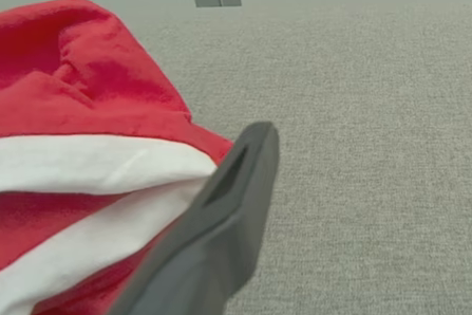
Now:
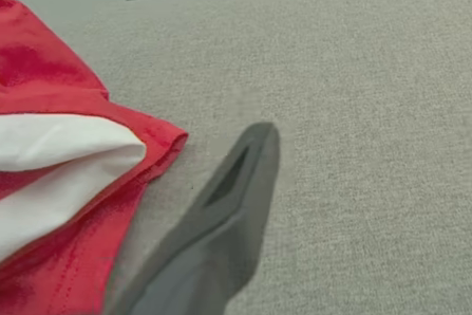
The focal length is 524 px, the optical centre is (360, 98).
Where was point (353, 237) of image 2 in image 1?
[427, 299]
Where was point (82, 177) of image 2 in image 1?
[160, 204]
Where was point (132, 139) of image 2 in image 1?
[212, 169]
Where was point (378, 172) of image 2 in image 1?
[455, 228]
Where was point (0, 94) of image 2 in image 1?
[88, 111]
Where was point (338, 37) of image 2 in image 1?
[414, 71]
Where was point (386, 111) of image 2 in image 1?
[465, 160]
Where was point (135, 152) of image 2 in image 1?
hidden
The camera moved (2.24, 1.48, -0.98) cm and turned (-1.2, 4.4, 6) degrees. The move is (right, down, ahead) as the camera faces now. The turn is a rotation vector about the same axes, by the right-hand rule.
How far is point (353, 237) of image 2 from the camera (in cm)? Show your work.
In image 1: (427, 299)
Lens distortion: small
With the camera's turn undone = (427, 299) rotated by (1.2, -4.4, -6) degrees = (406, 279)
Disparity in x = 406 − 353 = 53 px
Pixels from centre = 406 − 360 = 46 px
Depth = (focal length × move right − pixels from centre × move ahead) ÷ disparity = (524 × 2.24 − 46 × (-0.98)) ÷ 53 = (1173.76 − (-45.08)) ÷ 53 = 1218.84 ÷ 53 = 23.0 cm
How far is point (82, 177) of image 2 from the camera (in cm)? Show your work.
In image 1: (160, 204)
Lens distortion: small
With the camera's turn undone = (160, 204) rotated by (1.2, -4.4, -6) degrees = (126, 219)
Disparity in x = 126 − 82 = 44 px
Pixels from centre = 126 − 360 = -234 px
Depth = (focal length × move right − pixels from centre × move ahead) ÷ disparity = (524 × 2.24 − (-234) × (-0.98)) ÷ 44 = (1173.76 − 229.32) ÷ 44 = 944.44 ÷ 44 = 21.5 cm
